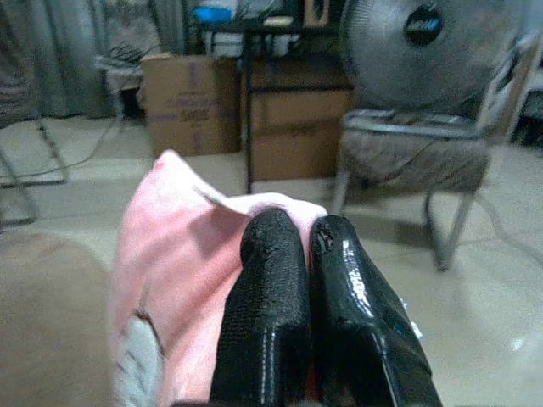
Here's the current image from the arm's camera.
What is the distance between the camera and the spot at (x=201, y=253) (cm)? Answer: ~13.0 cm
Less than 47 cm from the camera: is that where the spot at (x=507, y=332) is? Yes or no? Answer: no
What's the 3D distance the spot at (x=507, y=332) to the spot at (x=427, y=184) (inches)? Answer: ~17.0 in
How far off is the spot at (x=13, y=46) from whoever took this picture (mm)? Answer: ~1125 mm
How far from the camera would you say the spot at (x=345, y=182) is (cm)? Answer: ~103.1 cm
